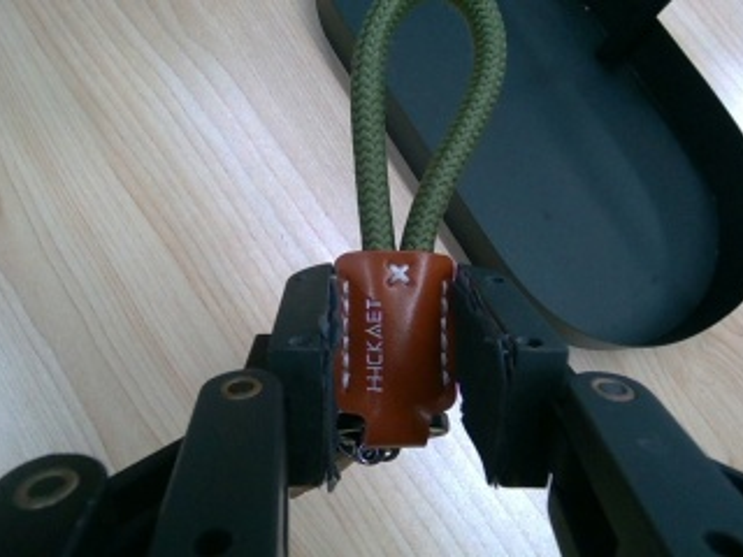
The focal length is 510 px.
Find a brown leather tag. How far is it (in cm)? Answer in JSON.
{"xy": [395, 353], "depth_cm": 9.3}
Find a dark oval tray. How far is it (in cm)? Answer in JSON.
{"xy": [611, 203], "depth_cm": 27.3}
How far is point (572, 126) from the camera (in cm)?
28.1
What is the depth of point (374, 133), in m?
0.095
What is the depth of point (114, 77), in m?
0.255
